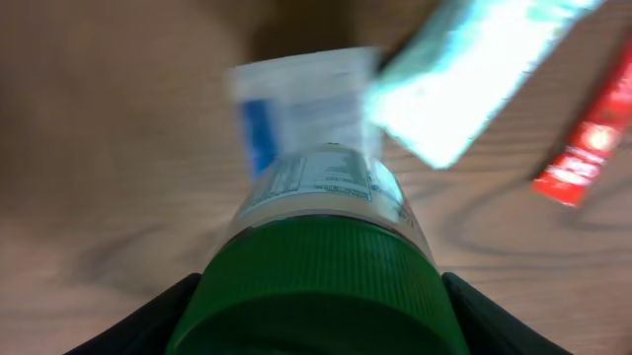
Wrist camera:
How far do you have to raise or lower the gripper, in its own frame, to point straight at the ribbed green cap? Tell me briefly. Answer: Just 2.8 cm up.
